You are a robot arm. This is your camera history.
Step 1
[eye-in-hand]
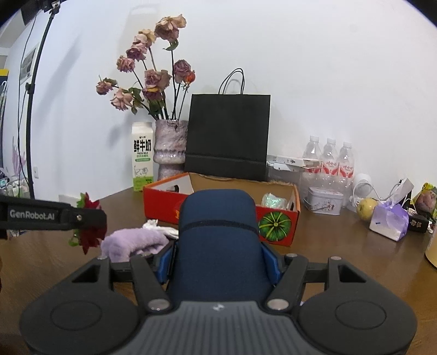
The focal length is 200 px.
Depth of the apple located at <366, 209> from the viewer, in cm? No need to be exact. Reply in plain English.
The distance from the camera to the apple located at <366, 209> is 46 centimeters.
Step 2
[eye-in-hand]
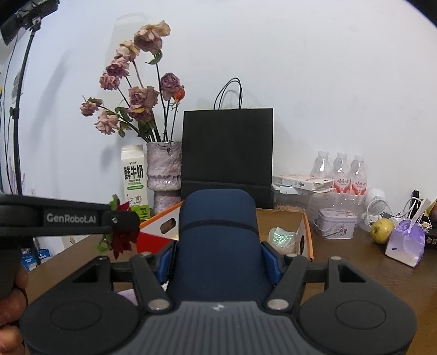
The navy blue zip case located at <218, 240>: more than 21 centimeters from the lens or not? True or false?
False.
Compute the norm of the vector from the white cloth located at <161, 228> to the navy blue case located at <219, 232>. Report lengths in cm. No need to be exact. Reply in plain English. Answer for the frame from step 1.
Going straight from the white cloth located at <161, 228> to the navy blue case located at <219, 232> covers 20 centimeters.
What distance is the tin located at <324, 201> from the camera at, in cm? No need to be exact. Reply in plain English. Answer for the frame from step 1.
The camera's distance to the tin located at <324, 201> comes out to 53 centimeters.
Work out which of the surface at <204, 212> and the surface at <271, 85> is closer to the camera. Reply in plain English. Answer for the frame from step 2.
Between the surface at <271, 85> and the surface at <204, 212>, the nearer to the camera turns out to be the surface at <204, 212>.
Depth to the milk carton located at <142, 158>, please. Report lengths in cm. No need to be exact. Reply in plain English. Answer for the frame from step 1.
Along the camera's viewing axis, the milk carton located at <142, 158> is 63 centimeters out.
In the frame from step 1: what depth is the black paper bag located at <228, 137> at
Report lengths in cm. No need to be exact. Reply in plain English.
Along the camera's viewing axis, the black paper bag located at <228, 137> is 58 centimeters out.
